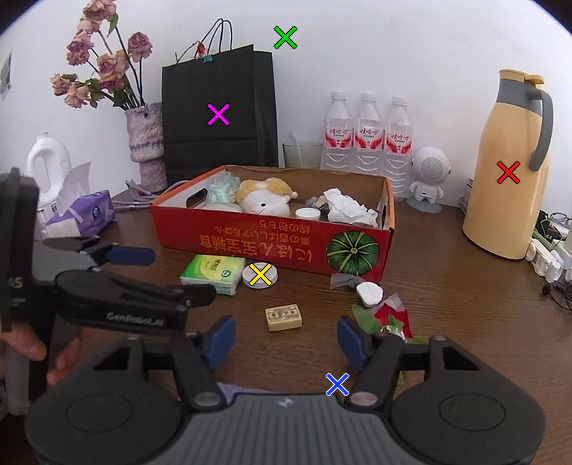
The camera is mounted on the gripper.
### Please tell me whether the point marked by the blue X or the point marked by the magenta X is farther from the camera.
the point marked by the magenta X

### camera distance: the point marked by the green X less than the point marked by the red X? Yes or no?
no

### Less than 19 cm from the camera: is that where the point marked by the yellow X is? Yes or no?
no

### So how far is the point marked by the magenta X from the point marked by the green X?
24.0 cm

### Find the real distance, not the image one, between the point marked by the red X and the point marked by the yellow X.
39.1 cm

